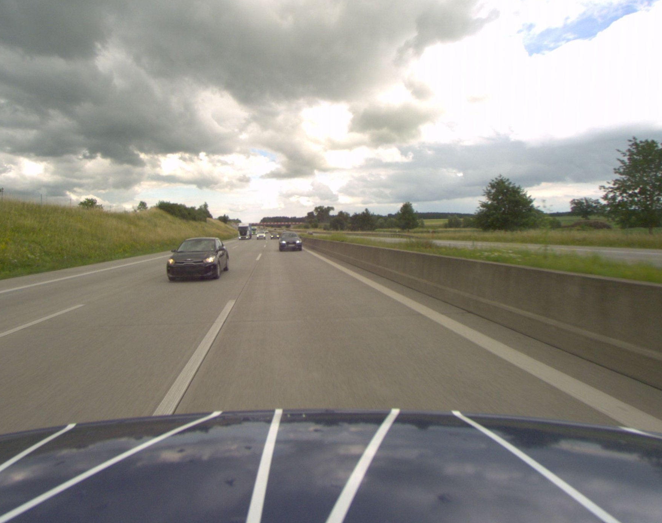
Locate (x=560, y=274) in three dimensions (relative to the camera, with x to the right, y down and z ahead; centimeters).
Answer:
(344, 17, 596)

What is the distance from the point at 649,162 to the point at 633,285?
39739 millimetres

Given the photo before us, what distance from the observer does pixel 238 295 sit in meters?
9.12

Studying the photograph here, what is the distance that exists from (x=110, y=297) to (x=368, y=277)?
812 cm

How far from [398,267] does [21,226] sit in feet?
92.7

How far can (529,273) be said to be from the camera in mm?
6297

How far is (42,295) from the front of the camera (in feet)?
30.7

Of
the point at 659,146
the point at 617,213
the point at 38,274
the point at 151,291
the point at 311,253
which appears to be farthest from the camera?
the point at 617,213

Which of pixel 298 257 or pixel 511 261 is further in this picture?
pixel 298 257

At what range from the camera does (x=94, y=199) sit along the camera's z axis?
53.1 meters

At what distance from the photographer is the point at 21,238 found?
20572 mm

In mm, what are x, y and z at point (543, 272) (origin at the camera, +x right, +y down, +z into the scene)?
(3188, 146, 5922)

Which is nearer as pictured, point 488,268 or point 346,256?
point 488,268

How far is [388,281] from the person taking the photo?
426 inches

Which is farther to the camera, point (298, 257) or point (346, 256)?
point (298, 257)

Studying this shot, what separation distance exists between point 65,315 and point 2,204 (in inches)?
1146

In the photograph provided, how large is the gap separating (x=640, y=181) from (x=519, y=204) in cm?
1797

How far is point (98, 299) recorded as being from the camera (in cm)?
869

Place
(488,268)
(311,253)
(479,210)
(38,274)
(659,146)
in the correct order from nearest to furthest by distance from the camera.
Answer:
(488,268), (38,274), (311,253), (659,146), (479,210)

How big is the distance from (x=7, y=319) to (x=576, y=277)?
10451mm

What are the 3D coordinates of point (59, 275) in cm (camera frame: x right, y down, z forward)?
(-1255, 69, 1424)

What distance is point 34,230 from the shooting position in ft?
74.8

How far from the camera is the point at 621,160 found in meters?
38.9
